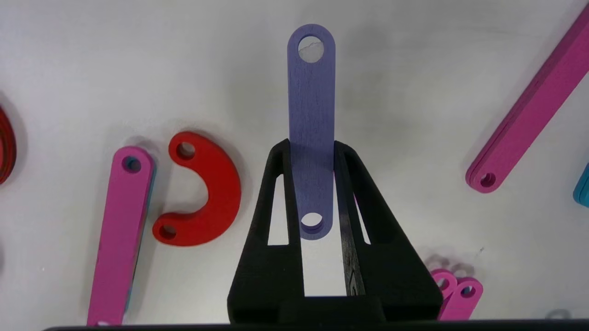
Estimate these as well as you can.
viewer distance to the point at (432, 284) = 0.068 m
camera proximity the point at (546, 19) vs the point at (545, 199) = the point at (546, 19)
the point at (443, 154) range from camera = 0.171 m
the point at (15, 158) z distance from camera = 0.159 m
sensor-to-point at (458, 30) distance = 0.152 m
